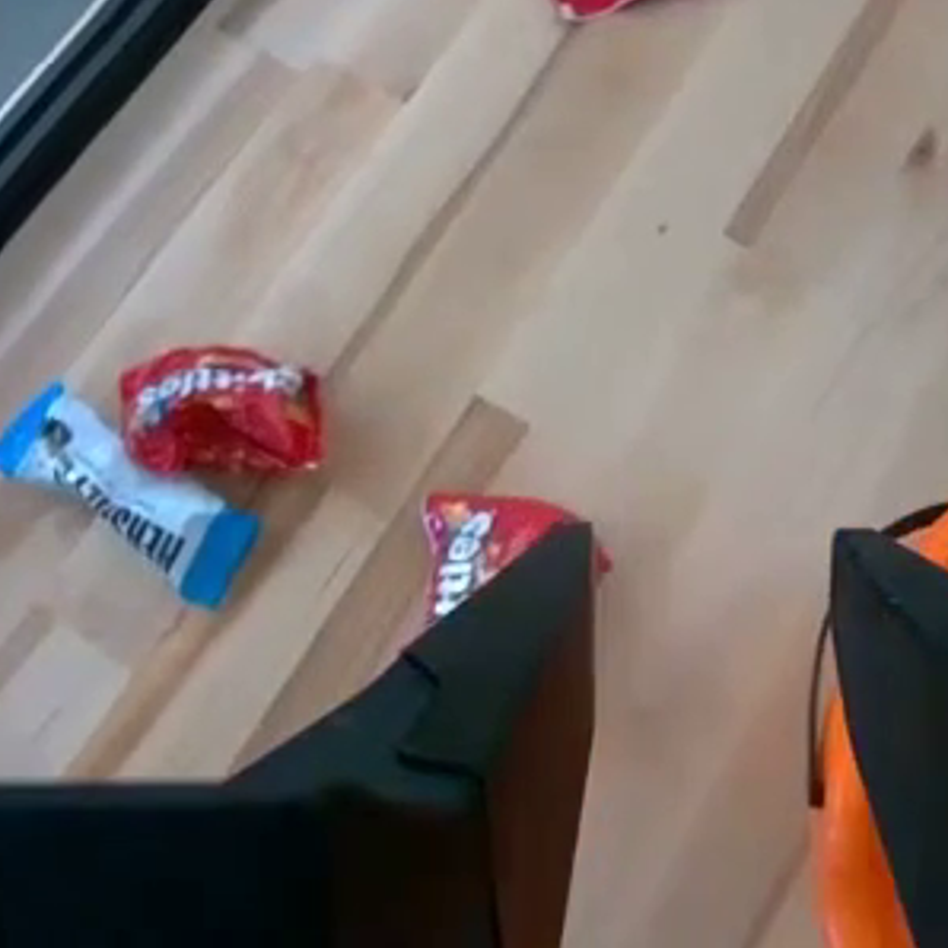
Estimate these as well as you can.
<question>If this shot were displayed mirrored, like a selfie preview, is the small red packet at [221, 411] on the right or left of the red candy packet at [481, 526]?</question>
<answer>Right.</answer>
<question>Which way, leftward or rightward in the camera's view, must the small red packet at [221, 411] be slid to knock into the red candy packet at [481, 526]?</question>
<answer>Rightward.</answer>
